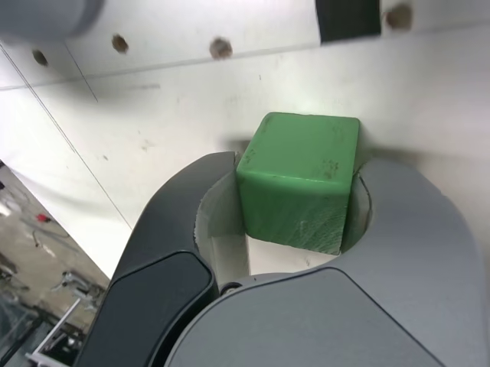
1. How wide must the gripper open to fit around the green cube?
The breadth of the green cube is about 39 mm.
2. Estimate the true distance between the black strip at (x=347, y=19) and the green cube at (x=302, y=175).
The green cube lies at a distance from the black strip of about 55 mm.
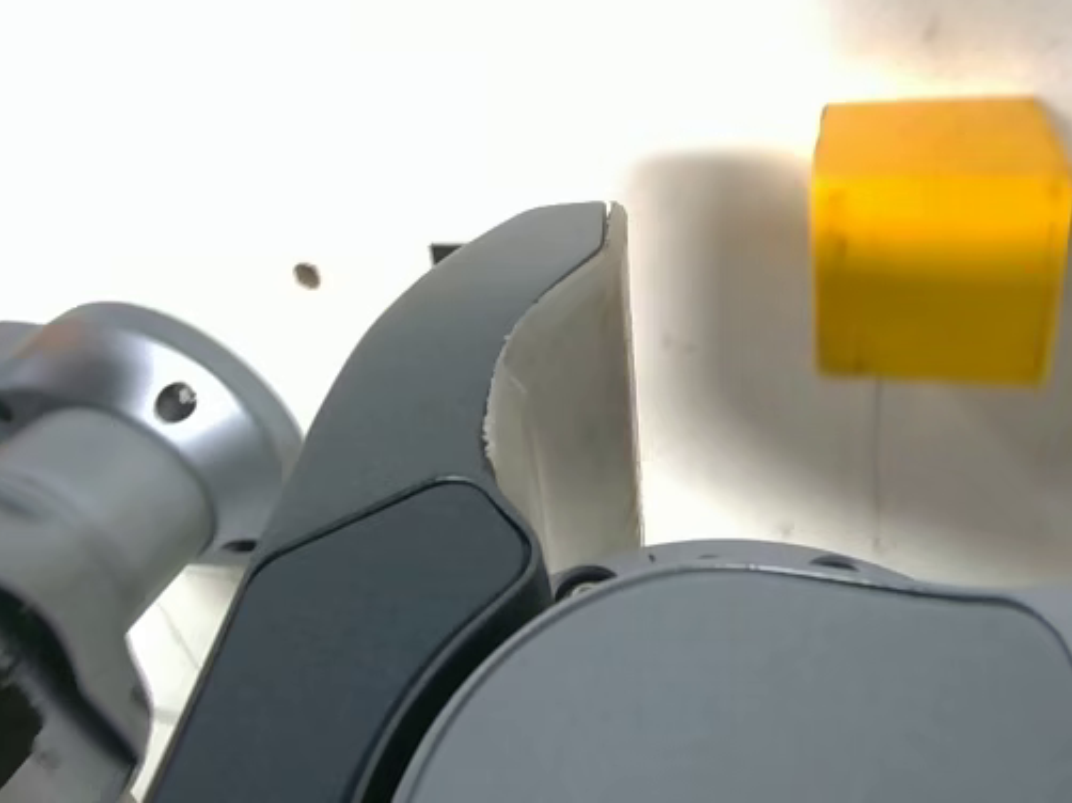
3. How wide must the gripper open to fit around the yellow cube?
The breadth of the yellow cube is about 41 mm.
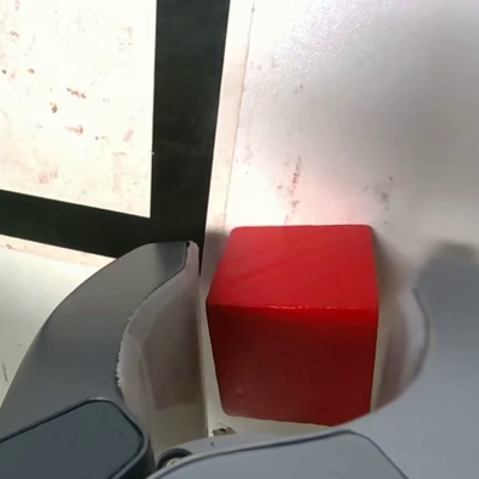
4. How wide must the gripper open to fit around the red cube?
The breadth of the red cube is about 39 mm.
